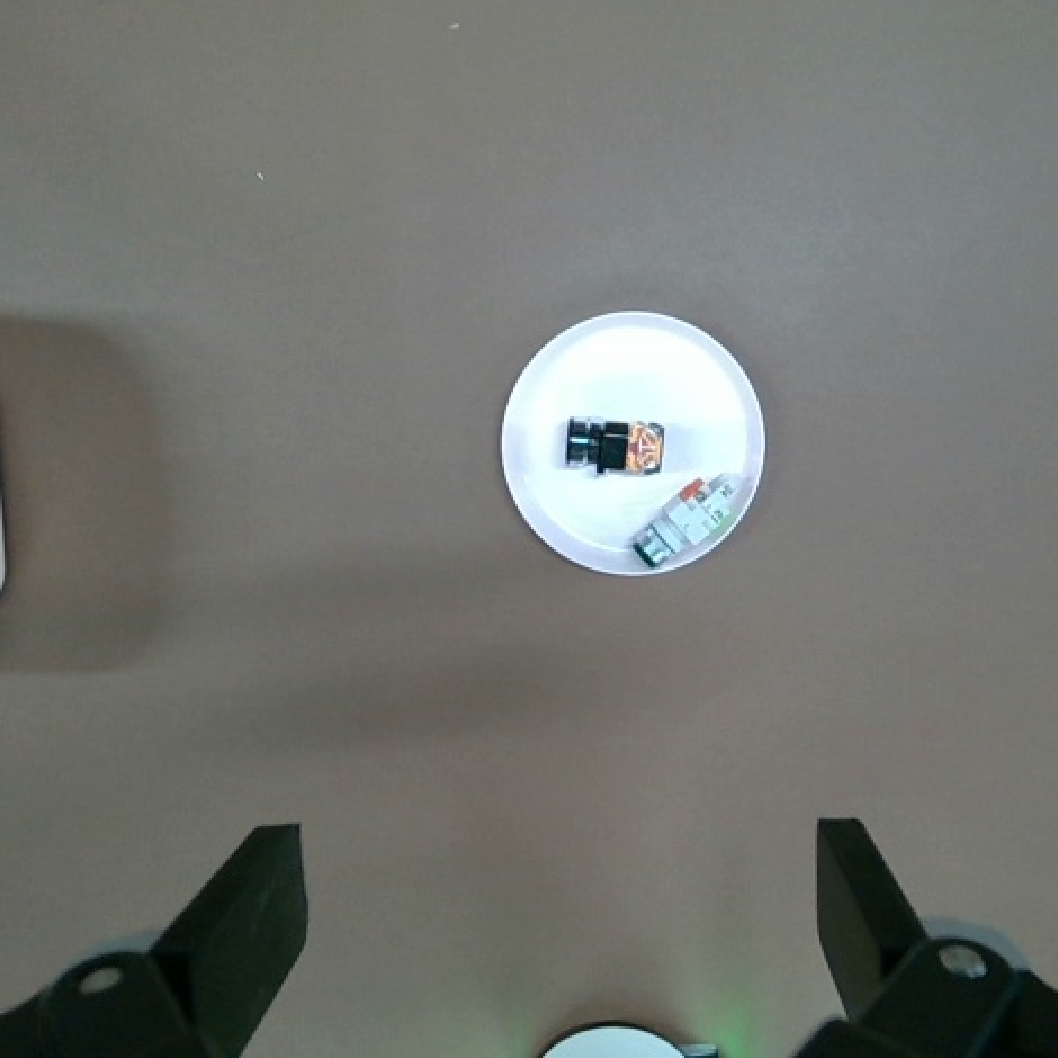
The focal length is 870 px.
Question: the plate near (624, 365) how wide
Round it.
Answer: 7 inches

